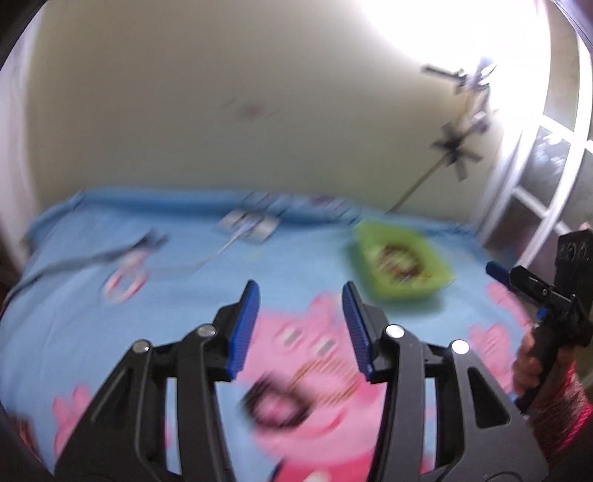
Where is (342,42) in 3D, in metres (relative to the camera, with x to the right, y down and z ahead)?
(0.075, -0.332, 0.284)

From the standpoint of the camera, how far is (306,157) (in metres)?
0.415

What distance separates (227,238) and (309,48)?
1.163ft

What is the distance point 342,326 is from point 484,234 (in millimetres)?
699

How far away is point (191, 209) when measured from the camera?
0.393 meters

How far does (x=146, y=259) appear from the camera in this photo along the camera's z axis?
0.292 m

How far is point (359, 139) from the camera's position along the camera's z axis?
0.412 m

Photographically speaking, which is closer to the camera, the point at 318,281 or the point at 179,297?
the point at 179,297

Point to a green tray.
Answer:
[437, 276]

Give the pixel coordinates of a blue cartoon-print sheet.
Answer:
(74, 315)

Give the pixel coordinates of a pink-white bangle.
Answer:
(124, 284)

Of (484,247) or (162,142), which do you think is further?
(484,247)

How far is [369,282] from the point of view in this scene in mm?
366

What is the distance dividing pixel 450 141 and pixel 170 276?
25.69 inches

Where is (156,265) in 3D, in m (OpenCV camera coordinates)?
(-0.211, 0.043, 0.290)

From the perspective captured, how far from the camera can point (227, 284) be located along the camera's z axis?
0.301m

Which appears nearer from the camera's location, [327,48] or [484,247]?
[327,48]

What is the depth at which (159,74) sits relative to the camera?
25.0 cm

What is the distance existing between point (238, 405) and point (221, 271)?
189 millimetres

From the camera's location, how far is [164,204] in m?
0.374
